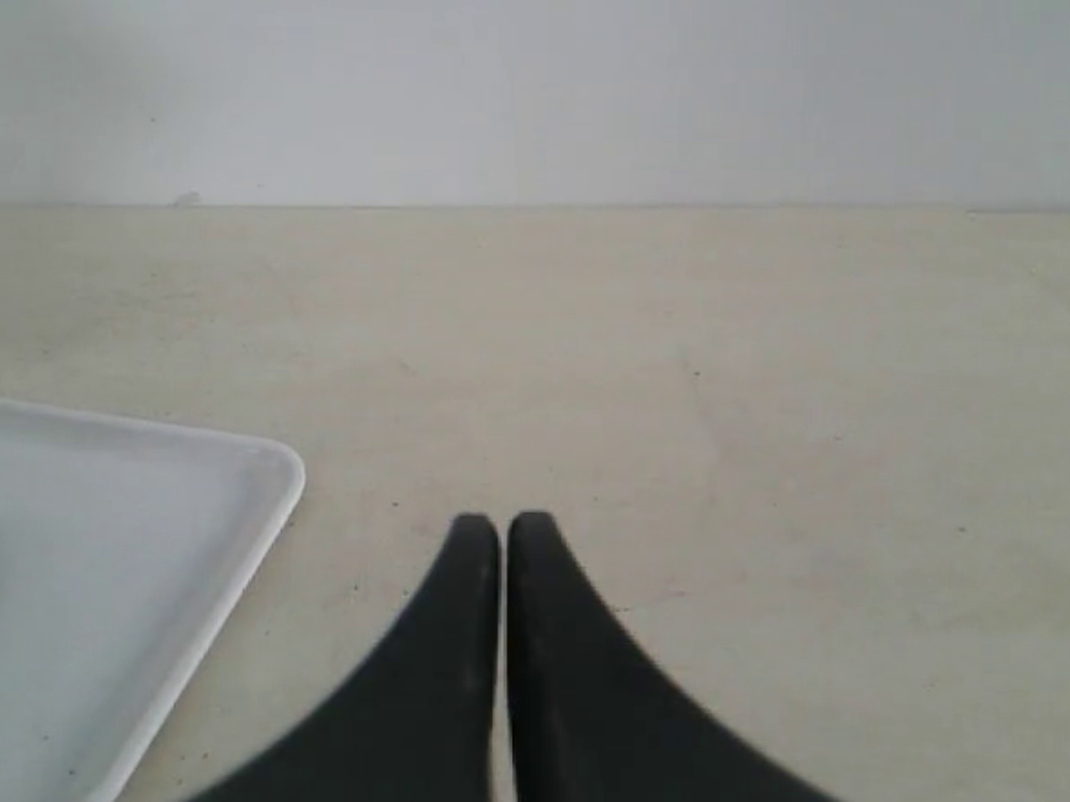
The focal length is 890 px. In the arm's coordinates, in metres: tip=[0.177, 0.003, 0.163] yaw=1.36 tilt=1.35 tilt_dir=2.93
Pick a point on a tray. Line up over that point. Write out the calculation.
Tray: at (116, 534)
Going straight down, the gripper lands: below the image
Error right in the image ≈ -0.166 m
Error up in the image ≈ 0.192 m
Image right, in the arm's axes = (cos(yaw), sin(yaw)) = (cos(1.36), sin(1.36)) = (0.209, 0.978)
Image up, in the arm's axes = (-sin(yaw), cos(yaw)) = (-0.978, 0.209)
Move = error right × image right + error up × image up = -0.166 × (0.209, 0.978) + 0.192 × (-0.978, 0.209) = (-0.222, -0.122) m
Target = tip + move = (0.177, 0.003) + (-0.222, -0.122) = (-0.045, -0.119) m
Distance to move = √((-0.222)² + (-0.122)²) = 0.253 m
Already lined up (within 0.02 m)? 0.253 ≥ 0.02, so no
